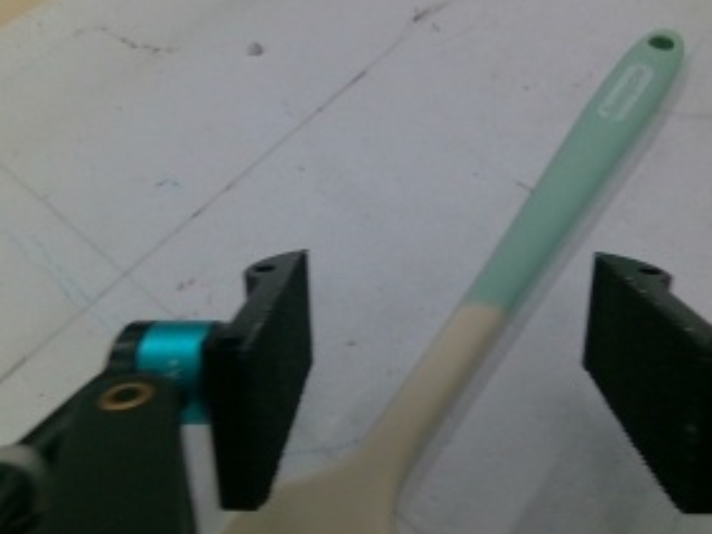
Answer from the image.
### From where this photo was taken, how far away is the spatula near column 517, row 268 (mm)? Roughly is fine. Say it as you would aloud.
One hundred twenty-three millimetres.

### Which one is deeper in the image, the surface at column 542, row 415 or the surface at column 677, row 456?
The surface at column 542, row 415.

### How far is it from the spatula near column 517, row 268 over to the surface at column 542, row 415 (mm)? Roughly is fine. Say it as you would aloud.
Thirty-four millimetres.

